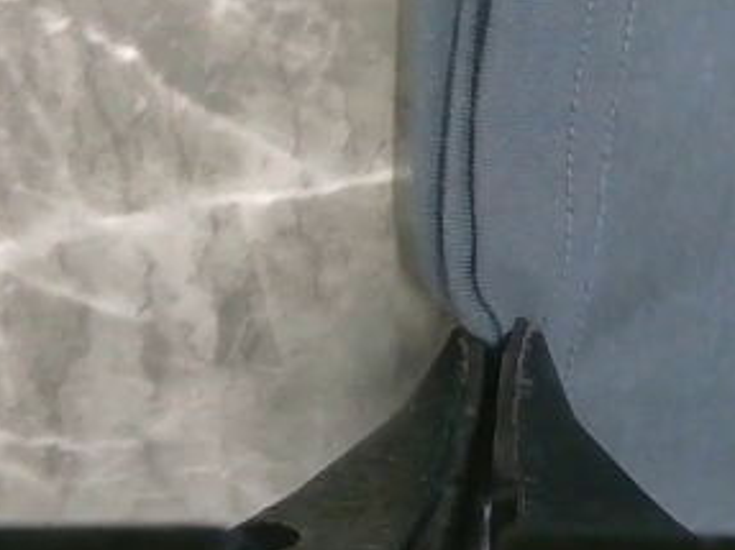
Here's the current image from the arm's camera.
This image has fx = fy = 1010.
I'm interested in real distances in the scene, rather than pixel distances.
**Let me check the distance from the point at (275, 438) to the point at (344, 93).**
2.1 inches.

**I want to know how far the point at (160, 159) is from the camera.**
5.6 inches.

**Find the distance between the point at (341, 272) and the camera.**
5.8 inches.

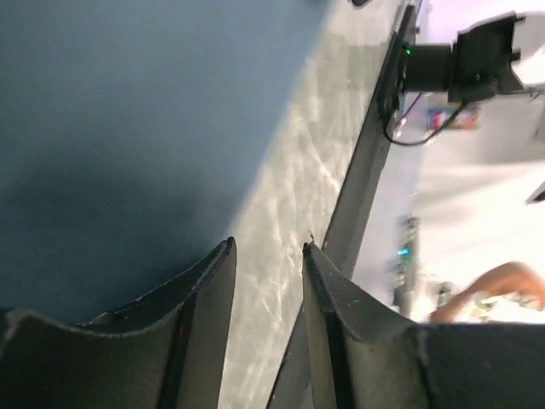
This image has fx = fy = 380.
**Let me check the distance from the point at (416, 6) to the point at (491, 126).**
18.3 inches.

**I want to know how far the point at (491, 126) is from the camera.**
36.0 inches.

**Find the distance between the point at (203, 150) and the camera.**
6.7 inches.

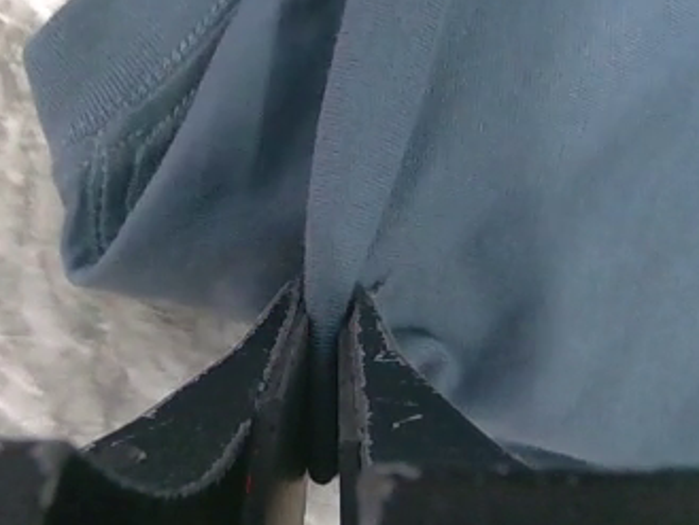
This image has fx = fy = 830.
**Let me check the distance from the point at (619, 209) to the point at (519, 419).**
1.9 inches.

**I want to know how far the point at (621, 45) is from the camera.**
6.4 inches.

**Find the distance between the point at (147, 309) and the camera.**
6.9 inches.

